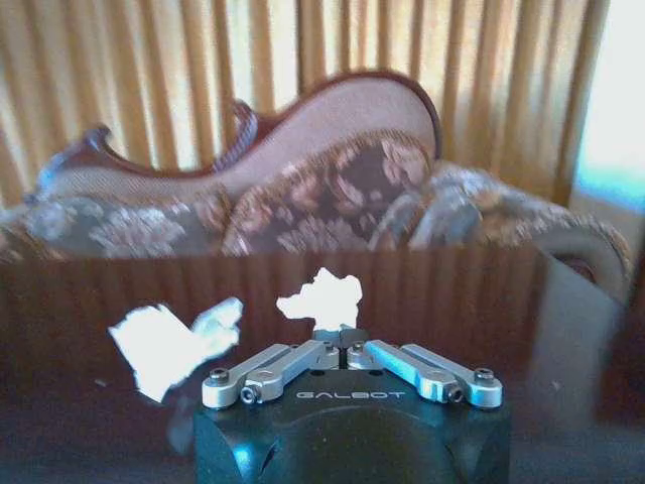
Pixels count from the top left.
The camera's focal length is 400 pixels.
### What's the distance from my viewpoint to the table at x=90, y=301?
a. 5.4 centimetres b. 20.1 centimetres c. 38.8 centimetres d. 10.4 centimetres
c. 38.8 centimetres

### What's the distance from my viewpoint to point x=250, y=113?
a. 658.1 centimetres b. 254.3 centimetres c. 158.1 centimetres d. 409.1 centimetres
c. 158.1 centimetres

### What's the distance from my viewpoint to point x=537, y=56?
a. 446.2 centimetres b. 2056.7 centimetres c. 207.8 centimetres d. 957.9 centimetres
c. 207.8 centimetres

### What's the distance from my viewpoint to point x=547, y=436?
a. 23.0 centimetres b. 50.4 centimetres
a. 23.0 centimetres

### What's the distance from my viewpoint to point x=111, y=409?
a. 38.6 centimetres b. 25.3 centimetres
b. 25.3 centimetres

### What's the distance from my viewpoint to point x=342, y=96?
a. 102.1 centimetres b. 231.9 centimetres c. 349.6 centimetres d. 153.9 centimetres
d. 153.9 centimetres

